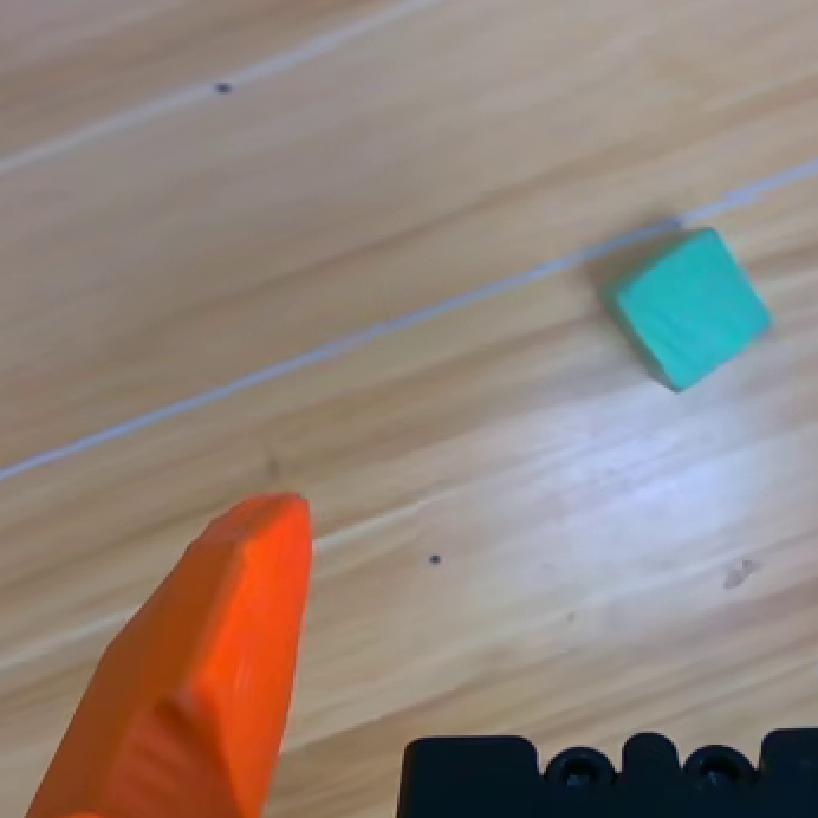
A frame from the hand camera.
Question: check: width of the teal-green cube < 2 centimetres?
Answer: No.

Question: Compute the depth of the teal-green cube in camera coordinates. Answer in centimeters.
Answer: 30.7

